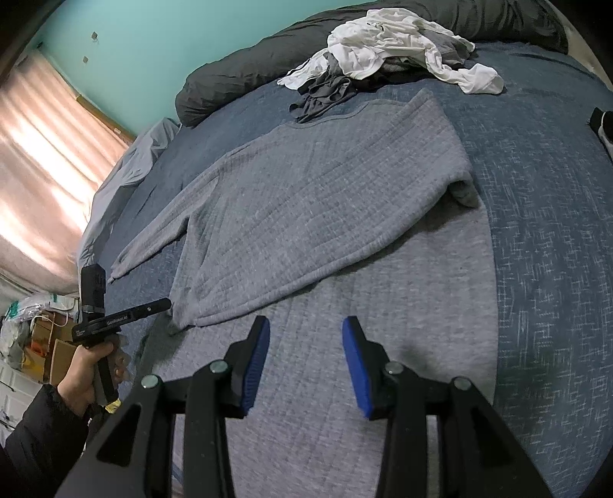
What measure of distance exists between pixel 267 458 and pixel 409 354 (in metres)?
0.163

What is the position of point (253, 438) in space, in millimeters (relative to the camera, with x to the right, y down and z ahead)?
(-52, 174, 181)

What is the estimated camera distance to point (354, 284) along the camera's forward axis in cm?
22.4

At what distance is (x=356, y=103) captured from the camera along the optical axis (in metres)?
0.394

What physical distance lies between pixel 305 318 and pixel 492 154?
1.009 feet

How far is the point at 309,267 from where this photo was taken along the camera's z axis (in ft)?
0.808

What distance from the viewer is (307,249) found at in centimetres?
25.8

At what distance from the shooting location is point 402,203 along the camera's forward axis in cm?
22.6

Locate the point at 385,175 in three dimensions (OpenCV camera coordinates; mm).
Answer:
(96, -104, 258)

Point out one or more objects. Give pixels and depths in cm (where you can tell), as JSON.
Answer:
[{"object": "blue bed cover", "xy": [543, 238]}, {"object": "dark rolled duvet", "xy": [238, 77], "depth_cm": 71.2}, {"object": "grey quilted sweater", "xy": [306, 199], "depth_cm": 29.8}]

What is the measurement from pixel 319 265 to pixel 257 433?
18.6 cm

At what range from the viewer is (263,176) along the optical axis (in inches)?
15.04

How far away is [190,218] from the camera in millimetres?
398

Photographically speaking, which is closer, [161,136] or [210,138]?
[210,138]

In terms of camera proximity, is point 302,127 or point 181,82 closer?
point 302,127

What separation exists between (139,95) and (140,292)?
1.617m

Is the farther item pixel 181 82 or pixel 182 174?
pixel 181 82

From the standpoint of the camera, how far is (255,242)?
0.309 meters
